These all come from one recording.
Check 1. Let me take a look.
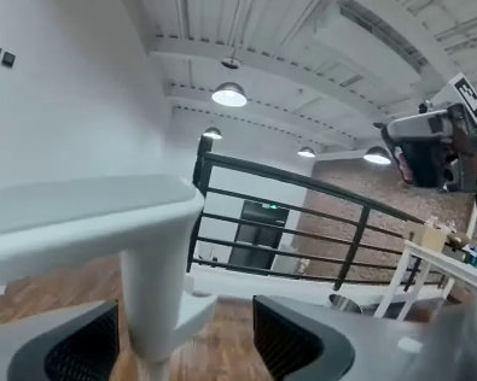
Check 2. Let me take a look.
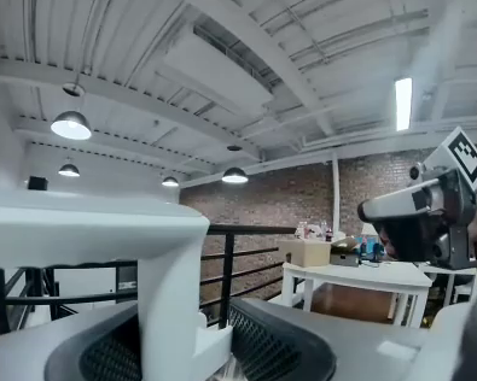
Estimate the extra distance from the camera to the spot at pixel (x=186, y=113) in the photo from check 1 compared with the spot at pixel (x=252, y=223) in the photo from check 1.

The spot at pixel (x=186, y=113) in the photo from check 1 is farther by 4.52 m.

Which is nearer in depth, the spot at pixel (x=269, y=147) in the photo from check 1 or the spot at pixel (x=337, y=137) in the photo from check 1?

The spot at pixel (x=337, y=137) in the photo from check 1, it seems.

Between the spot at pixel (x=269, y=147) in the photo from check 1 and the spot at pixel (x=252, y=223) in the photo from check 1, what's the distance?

roughly 5.71 m

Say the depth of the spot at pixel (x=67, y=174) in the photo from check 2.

About 3.06 m.

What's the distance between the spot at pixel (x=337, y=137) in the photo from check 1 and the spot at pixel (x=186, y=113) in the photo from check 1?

Best guess: 4.76 m.

